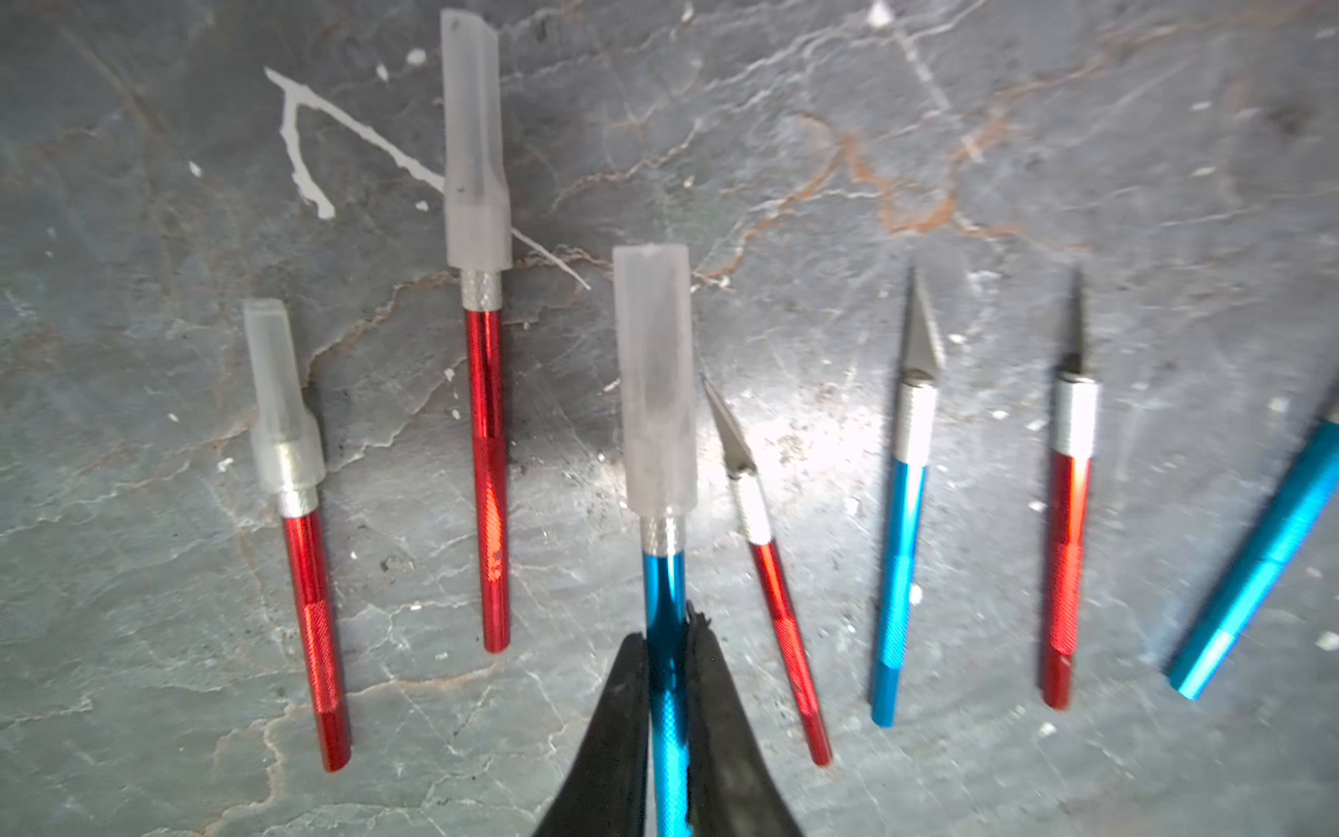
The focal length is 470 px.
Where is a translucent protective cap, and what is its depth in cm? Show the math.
Position in the image: (471, 94)
Endpoints: (445, 141), (500, 139)
Apparent size = sqrt((500 - 445)^2 + (141 - 139)^2) = 55 px
Real size: about 1.0 cm
Distance = focal length * real size / apparent size = 470 * 1.0 / 55 = 8.5 cm
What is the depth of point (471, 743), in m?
0.16
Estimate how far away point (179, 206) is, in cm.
9.7
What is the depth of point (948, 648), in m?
0.15
